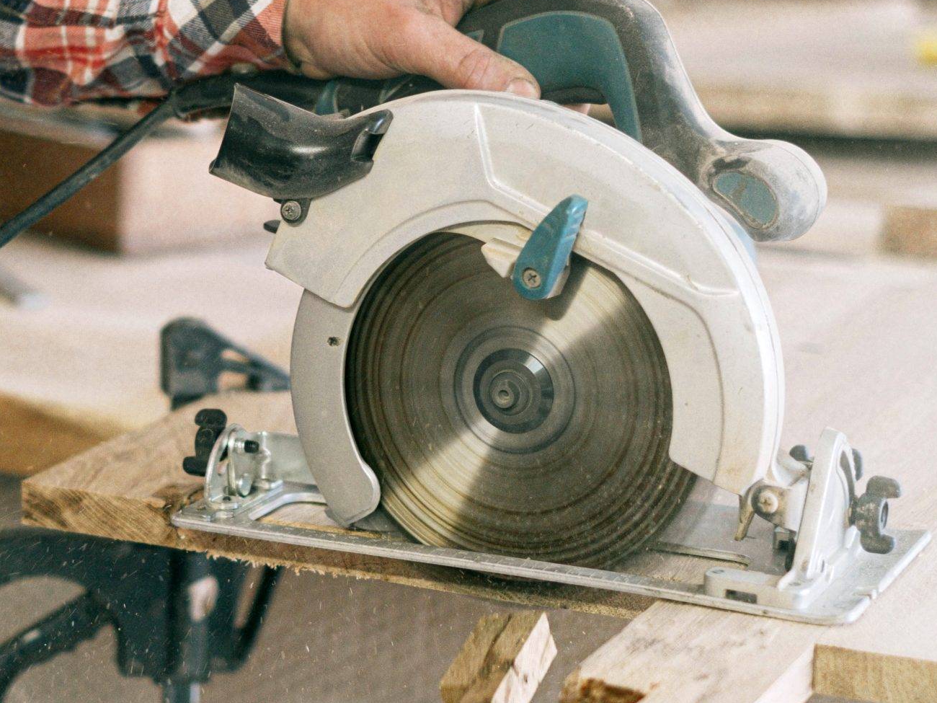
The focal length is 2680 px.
[INFO] the white saw housing at x=502, y=206 range from camera: 108 centimeters
[INFO] measured depth of the saw base plate at x=635, y=574: 108 centimeters
[INFO] closest between the circular saw at x=545, y=328 and point x=62, y=555: the circular saw at x=545, y=328
[INFO] point x=253, y=700 camera depth: 161 centimeters
[INFO] depth reading for point x=246, y=514: 115 centimeters
[INFO] point x=600, y=65 camera range: 111 centimeters
[INFO] the circular saw at x=545, y=328 to the saw base plate at x=635, y=574 straight line: 11 centimeters
